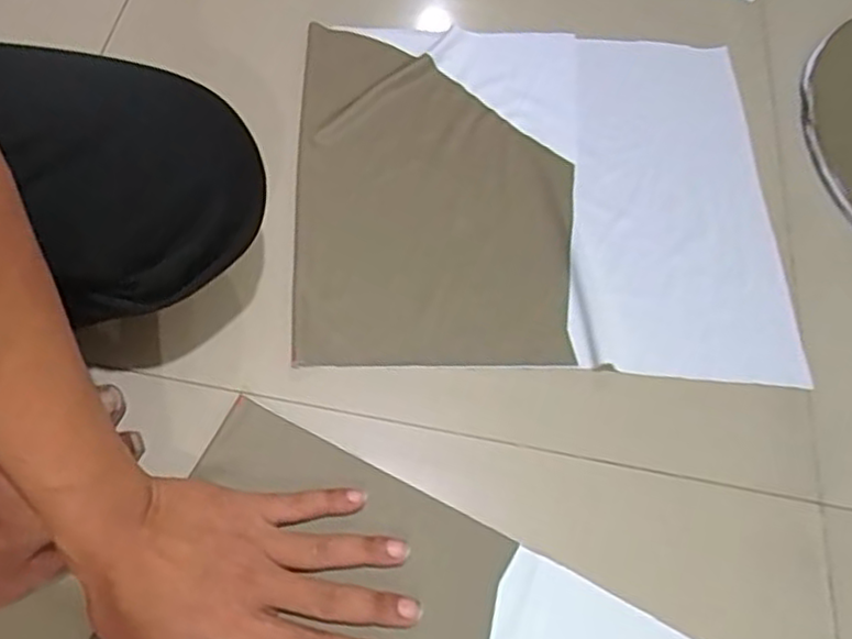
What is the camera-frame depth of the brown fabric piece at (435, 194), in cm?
59.7
